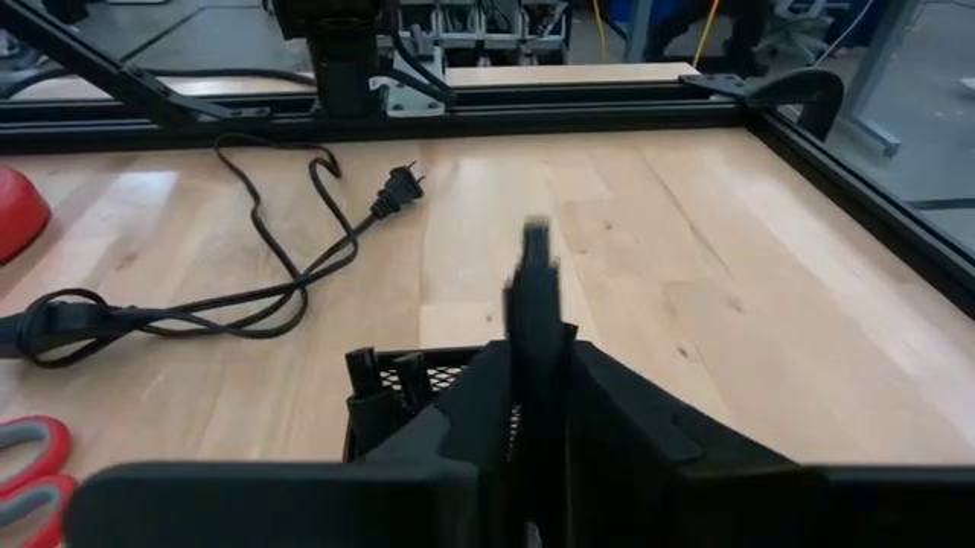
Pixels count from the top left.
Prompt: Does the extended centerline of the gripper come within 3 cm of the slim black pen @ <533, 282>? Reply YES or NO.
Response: YES

